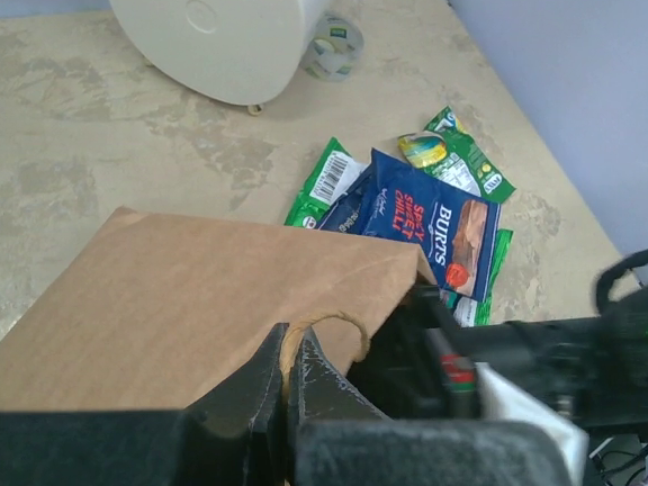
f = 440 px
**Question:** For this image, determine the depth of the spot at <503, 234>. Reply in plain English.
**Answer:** The spot at <503, 234> is at a depth of 61 centimeters.

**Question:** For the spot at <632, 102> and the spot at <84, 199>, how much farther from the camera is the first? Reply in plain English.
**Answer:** The spot at <632, 102> sits deeper in the scene than the spot at <84, 199>, by 20 centimeters.

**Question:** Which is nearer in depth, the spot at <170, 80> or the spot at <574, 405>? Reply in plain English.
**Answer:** Looking at the spot at <170, 80> and the spot at <574, 405>, what sits nearer the lens is the spot at <574, 405>.

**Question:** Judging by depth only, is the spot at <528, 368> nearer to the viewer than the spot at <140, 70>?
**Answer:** yes

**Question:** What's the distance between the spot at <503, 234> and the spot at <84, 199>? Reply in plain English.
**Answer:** The spot at <503, 234> and the spot at <84, 199> sit about 53 centimeters from each other.

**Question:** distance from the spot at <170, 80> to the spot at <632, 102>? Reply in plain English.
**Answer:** In the real scene, the spot at <170, 80> and the spot at <632, 102> are separated by 69 centimeters, point to point.

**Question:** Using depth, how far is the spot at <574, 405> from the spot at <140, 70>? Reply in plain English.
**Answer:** The 3D distance between the spot at <574, 405> and the spot at <140, 70> comes to 60 centimeters.

